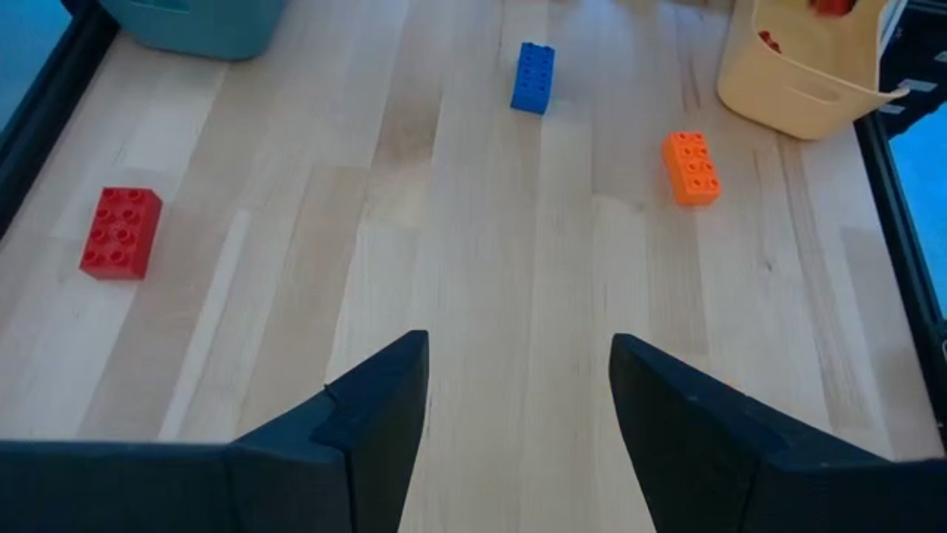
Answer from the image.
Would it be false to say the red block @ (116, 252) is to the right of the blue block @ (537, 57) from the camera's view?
yes

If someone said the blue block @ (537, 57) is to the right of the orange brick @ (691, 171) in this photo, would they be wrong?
yes

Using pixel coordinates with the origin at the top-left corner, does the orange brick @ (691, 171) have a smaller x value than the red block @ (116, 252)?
no

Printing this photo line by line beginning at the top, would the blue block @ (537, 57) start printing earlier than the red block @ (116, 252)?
yes

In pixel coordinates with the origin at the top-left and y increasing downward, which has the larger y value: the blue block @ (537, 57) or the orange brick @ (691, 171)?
the orange brick

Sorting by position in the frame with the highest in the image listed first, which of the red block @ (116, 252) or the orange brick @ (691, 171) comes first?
the orange brick

